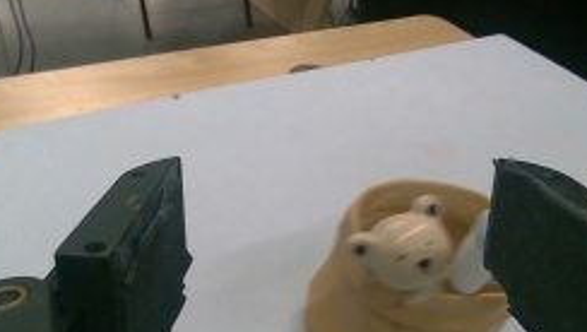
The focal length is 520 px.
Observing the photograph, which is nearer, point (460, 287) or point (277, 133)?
point (460, 287)

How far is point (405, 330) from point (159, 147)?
0.217 metres

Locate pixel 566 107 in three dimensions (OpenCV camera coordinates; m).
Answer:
(0.253, -0.054, 0.489)

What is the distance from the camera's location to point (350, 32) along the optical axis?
1.945 ft

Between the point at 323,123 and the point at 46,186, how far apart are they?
0.200m

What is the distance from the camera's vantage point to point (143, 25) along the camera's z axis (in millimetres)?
1951

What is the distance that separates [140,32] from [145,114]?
1.686 metres

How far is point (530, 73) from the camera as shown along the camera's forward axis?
0.533m

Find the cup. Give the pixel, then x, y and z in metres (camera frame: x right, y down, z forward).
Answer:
(405, 306), at (0.041, 0.051, 0.188)

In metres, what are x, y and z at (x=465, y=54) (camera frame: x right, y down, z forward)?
(0.177, -0.115, 0.547)

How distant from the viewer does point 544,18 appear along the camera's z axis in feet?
3.619

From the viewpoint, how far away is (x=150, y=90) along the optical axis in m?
0.443

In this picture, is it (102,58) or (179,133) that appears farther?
(102,58)

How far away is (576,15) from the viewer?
1.044m

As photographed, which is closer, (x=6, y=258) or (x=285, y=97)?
(x=6, y=258)

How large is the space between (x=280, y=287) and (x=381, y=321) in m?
0.087

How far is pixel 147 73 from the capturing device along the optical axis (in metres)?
0.462

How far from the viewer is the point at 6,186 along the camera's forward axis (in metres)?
0.301
